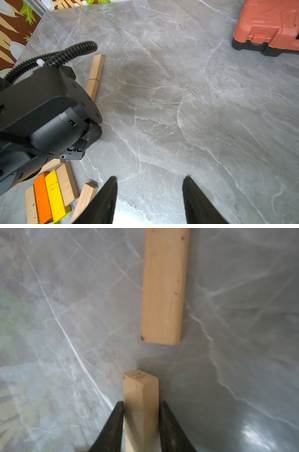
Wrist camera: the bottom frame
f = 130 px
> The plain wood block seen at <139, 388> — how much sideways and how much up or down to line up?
Left: 0.0 inches, then up: 0.9 inches
